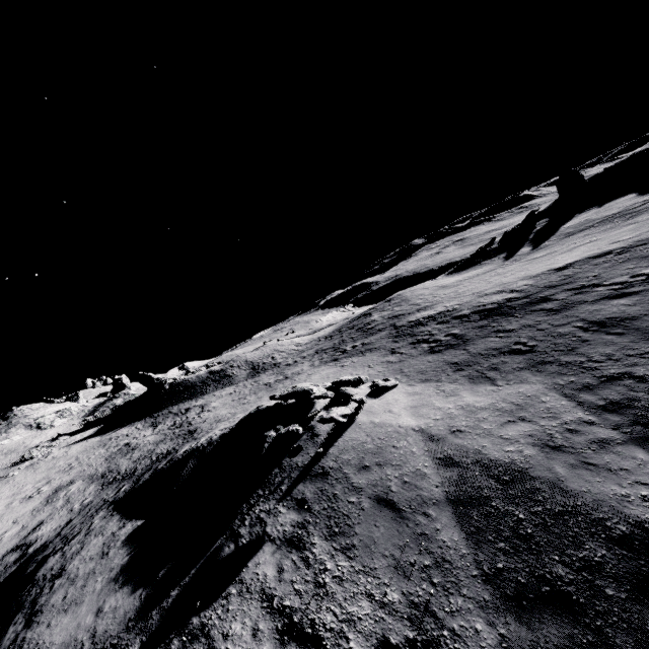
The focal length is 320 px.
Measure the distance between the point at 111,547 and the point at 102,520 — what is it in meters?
3.81

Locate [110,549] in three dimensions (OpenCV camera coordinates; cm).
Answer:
(-742, 777, 1123)

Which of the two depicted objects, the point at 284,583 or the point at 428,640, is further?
the point at 284,583

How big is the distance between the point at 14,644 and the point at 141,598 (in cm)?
411

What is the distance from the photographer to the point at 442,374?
1302 cm

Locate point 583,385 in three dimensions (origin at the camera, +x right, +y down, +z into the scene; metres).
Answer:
(7.05, 1.67, 8.84)

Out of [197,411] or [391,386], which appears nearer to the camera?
[391,386]

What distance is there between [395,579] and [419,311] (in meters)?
20.1

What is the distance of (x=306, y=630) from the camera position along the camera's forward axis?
5949 mm

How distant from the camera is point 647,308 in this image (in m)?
10.5

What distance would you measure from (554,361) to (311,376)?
45.8 feet

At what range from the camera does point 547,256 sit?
24.5 m

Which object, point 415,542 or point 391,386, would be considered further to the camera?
point 391,386

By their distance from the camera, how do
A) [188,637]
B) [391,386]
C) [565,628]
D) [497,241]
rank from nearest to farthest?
1. [565,628]
2. [188,637]
3. [391,386]
4. [497,241]

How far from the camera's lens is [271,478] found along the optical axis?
1053 cm

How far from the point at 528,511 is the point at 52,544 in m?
19.0

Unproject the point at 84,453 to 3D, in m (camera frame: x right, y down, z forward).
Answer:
(-23.65, 12.75, 32.00)

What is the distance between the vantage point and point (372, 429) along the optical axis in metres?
10.8

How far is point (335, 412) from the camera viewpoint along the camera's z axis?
34.1 feet

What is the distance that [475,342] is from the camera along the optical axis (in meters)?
14.4

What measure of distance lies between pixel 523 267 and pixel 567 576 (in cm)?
2322

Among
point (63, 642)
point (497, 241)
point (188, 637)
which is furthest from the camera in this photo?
point (497, 241)

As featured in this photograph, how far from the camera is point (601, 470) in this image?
6516mm
